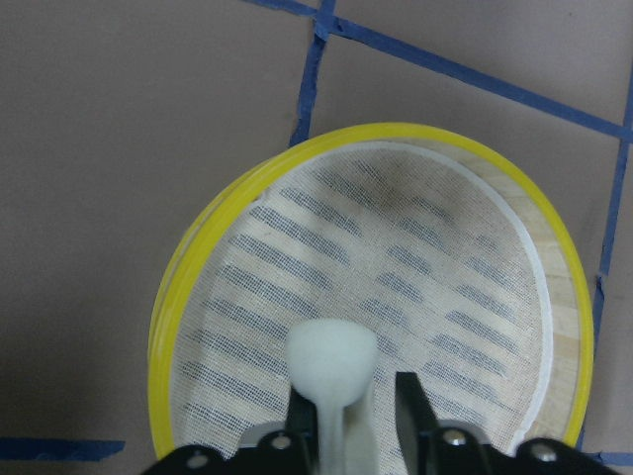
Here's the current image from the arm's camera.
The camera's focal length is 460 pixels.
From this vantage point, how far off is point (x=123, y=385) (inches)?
8.7
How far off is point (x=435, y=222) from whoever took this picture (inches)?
9.9
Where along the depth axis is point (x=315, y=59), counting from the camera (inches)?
9.9
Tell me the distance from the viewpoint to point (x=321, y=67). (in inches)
9.9
